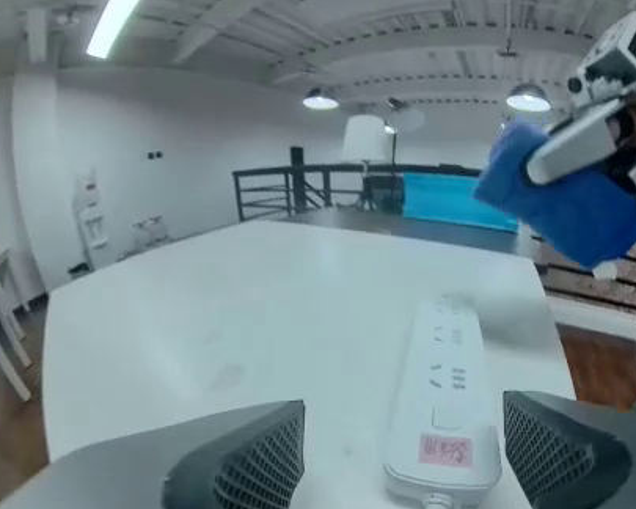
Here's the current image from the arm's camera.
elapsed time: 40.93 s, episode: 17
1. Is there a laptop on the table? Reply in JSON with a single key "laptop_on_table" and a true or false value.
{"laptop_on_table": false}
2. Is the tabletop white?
Yes, it is white.
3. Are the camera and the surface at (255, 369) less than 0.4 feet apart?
Nope
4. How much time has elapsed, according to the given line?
The elapsed time is 40.93 s.
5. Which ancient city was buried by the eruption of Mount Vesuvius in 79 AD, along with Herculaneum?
Pompeii was buried by that eruption along with Herculaneum.
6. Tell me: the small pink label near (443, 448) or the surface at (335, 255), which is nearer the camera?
The small pink label near (443, 448)
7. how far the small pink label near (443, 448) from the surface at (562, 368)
0.5 feet
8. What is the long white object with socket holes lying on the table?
It is a power strip.
